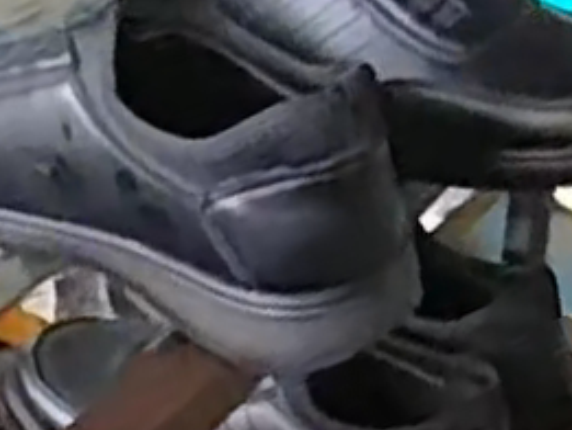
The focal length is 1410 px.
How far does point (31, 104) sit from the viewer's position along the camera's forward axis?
0.523m

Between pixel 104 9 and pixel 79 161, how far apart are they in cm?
5.7

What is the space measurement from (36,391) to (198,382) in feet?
1.025

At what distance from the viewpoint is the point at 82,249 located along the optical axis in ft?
1.766

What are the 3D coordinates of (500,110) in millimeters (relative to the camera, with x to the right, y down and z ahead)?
(92, -44, 600)

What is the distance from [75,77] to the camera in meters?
0.502

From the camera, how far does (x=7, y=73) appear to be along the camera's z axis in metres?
0.529

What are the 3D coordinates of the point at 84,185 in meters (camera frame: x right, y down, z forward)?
(-0.073, -0.011, 0.520)

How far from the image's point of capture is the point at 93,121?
49.7 centimetres

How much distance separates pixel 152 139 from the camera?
19.02 inches

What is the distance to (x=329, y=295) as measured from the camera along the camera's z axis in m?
0.505

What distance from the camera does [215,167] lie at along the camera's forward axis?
470mm

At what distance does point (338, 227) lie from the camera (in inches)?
19.28

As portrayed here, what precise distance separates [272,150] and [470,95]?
0.549 ft

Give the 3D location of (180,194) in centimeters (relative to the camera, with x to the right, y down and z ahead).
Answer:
(-3.6, -0.7, 48.1)
